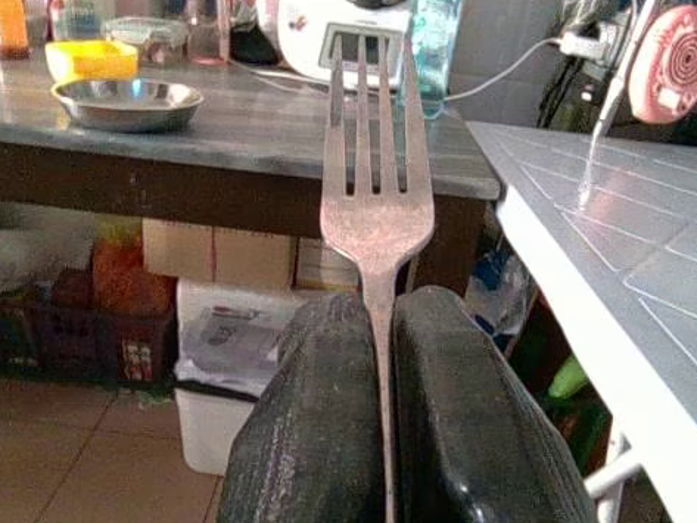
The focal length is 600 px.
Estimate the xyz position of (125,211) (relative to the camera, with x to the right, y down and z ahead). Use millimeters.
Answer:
(-252, -57, 680)

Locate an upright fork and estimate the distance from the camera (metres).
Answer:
(376,224), 0.121 metres

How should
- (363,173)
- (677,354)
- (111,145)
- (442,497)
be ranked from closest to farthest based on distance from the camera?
(442,497) < (363,173) < (677,354) < (111,145)

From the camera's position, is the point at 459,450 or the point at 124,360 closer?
the point at 459,450

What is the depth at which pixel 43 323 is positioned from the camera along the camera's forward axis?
1.285m

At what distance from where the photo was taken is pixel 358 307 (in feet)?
0.287

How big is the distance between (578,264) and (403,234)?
0.357 metres

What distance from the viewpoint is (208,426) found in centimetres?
108.0

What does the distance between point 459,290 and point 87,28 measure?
807mm

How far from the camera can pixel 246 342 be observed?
1.103 m

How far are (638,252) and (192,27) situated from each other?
885 millimetres

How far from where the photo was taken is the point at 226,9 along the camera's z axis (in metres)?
1.080

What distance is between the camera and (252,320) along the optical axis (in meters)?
1.167

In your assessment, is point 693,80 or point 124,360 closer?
point 693,80

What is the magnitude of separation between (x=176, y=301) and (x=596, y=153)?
904 mm

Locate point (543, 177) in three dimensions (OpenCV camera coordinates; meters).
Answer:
(0.210, -0.091, 0.652)

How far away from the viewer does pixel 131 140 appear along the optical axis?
24.16 inches

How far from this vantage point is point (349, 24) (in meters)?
0.981
